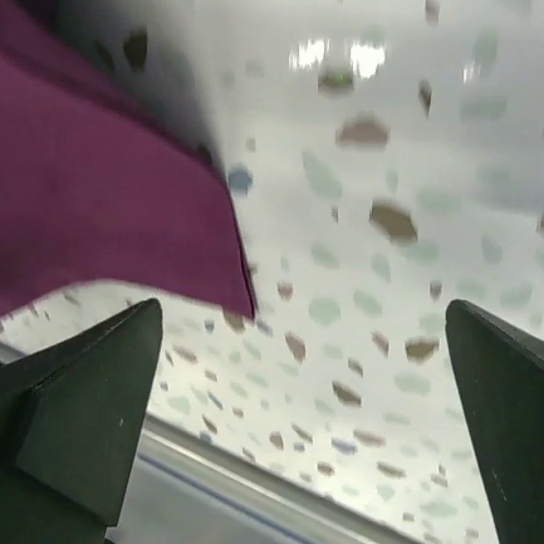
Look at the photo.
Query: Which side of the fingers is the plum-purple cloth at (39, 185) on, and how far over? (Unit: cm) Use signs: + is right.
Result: -12.7
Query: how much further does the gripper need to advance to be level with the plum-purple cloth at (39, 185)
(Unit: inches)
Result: 3.6
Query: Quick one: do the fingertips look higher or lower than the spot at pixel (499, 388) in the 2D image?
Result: higher
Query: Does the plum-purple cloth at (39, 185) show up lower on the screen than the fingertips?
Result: no
